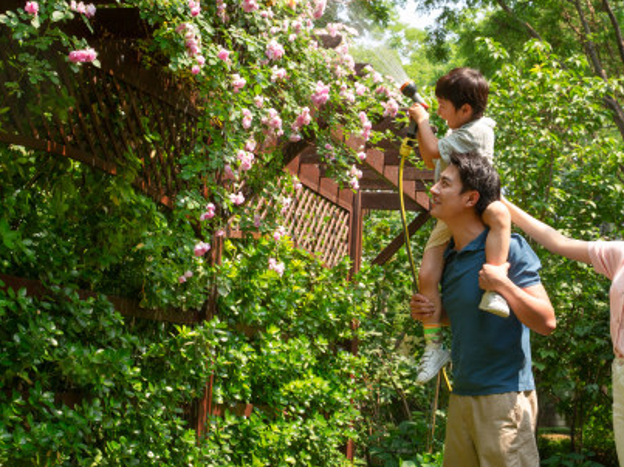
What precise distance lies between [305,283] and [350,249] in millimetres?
1719

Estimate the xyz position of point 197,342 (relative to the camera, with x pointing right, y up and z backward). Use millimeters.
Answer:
(-559, -536, -4921)

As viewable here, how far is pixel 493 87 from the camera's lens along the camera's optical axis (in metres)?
11.8

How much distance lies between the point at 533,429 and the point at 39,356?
190 centimetres

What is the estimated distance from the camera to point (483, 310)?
3294mm

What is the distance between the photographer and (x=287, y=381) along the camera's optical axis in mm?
6107

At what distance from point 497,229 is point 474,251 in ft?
0.53

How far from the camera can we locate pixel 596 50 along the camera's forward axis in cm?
1892

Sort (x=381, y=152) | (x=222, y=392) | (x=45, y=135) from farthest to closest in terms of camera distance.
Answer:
(x=381, y=152), (x=222, y=392), (x=45, y=135)

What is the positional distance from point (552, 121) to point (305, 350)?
232 inches

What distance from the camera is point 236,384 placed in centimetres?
543

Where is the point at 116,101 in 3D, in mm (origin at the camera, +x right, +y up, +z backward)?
(-886, 601, -4622)

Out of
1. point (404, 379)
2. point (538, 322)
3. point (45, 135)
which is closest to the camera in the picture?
point (538, 322)

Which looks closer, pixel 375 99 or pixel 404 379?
pixel 375 99

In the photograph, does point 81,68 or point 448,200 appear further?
point 81,68

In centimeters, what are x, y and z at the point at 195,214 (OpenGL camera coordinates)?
(-55, 9, -480)

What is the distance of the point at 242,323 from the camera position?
18.3ft

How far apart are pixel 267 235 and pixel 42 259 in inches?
68.7

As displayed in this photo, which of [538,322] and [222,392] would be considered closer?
[538,322]

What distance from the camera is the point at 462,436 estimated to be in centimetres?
342

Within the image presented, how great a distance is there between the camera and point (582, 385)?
1065cm

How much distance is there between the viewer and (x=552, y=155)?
1072cm

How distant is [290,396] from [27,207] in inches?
98.5
